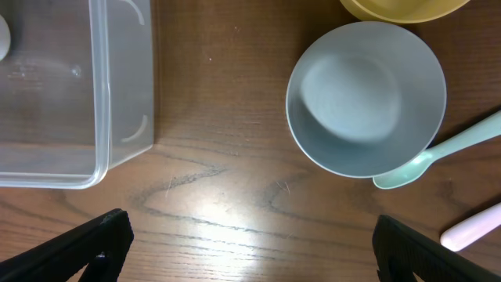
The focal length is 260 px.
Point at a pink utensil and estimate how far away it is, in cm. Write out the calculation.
Position in the image: (473, 227)
Opposite edges: (468, 219), (479, 238)
Size in pixels = √((479 − 468)² + (238 − 219)²) = 22 px
Physical size ≈ 2.0 cm
Depth = focal length × physical size / size in pixels = 260 × 2.0 / 22 = 23.6 cm
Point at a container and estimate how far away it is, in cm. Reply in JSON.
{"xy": [117, 93], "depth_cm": 23.8}
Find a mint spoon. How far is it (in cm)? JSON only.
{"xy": [438, 153], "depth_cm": 23.1}
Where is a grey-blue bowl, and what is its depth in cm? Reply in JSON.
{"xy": [365, 99], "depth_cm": 23.6}
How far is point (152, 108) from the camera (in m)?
0.26
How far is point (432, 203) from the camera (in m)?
0.24
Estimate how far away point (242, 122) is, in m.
0.26
